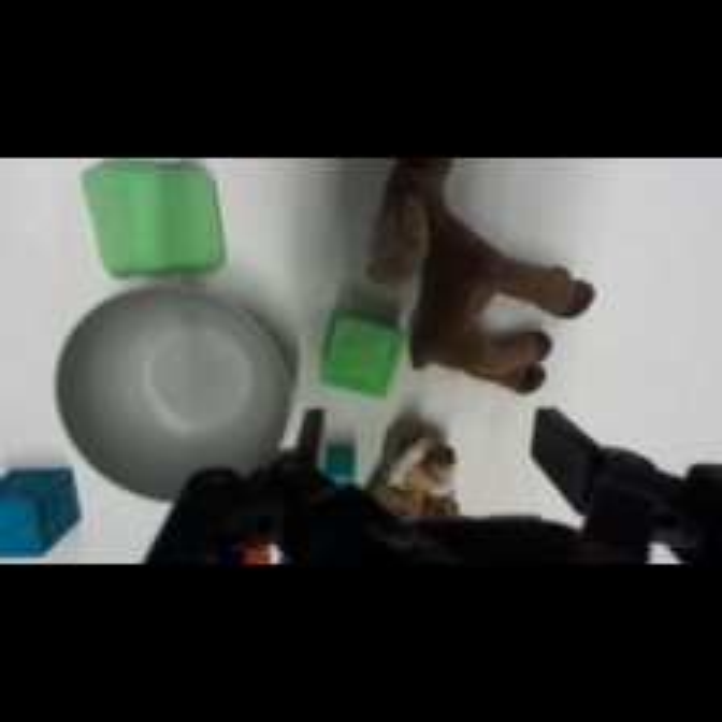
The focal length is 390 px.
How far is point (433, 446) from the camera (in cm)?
33.8
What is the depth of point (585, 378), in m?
0.37
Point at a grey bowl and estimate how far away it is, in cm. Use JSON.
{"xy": [159, 388], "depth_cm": 34.8}
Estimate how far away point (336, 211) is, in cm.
32.1
